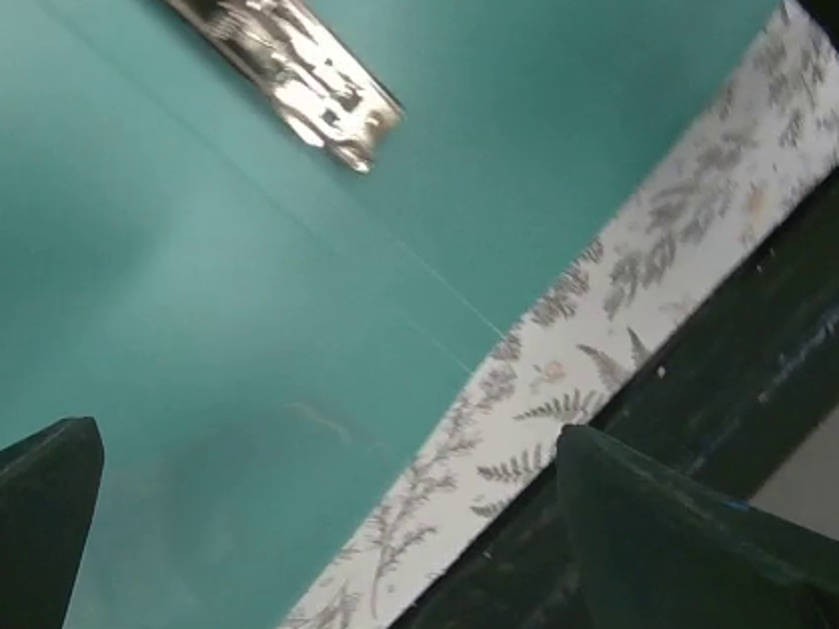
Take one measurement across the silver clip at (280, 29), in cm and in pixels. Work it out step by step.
True size ≈ 3.0 cm
Edges: (240, 69), (304, 6)
Size in pixels = √((304 − 240)² + (69 − 6)²) = 90 px
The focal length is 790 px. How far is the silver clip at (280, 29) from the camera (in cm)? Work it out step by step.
Depth = focal length × true size ÷ size in pixels = 790 × 3.0 ÷ 90 = 26.3 cm
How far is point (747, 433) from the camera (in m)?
0.419
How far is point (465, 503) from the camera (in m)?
0.360
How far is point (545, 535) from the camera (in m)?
0.392
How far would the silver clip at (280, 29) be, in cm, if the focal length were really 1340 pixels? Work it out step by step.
Depth = focal length × true size ÷ size in pixels = 1340 × 3.0 ÷ 90 = 44.7 cm
